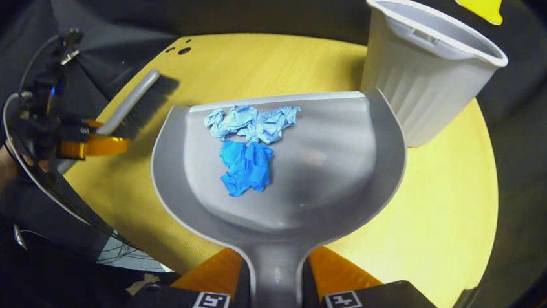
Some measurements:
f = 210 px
Say the depth of the spot at (319, 17).
approx. 47.9 centimeters
Check whether the distance from the camera to the spot at (348, 82) is below 70 centimeters.
yes
From where this photo was taken, how far away is the spot at (350, 286)?
approx. 7.5 centimeters
What's the z-distance of the spot at (145, 211) from the camera?
approx. 32.1 centimeters
Estimate the camera's range to the spot at (260, 178).
approx. 16.6 centimeters
